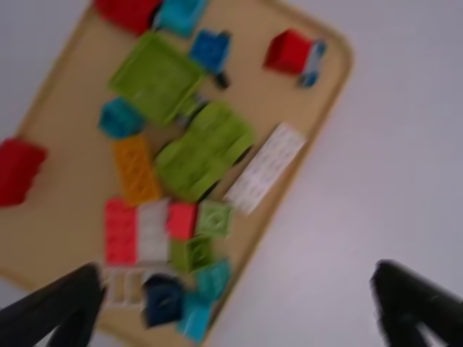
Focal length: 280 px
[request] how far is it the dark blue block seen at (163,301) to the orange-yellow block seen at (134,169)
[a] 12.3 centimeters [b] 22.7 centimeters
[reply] [a] 12.3 centimeters
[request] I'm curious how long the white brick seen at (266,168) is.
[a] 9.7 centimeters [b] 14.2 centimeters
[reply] [a] 9.7 centimeters
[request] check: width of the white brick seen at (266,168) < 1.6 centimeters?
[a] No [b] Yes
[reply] [a] No
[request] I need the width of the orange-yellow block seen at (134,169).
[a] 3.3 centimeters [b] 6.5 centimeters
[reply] [a] 3.3 centimeters
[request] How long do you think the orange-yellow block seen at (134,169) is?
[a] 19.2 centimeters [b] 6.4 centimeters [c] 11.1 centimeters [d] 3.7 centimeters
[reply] [b] 6.4 centimeters
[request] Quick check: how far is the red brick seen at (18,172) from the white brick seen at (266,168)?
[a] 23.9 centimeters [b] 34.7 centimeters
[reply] [a] 23.9 centimeters
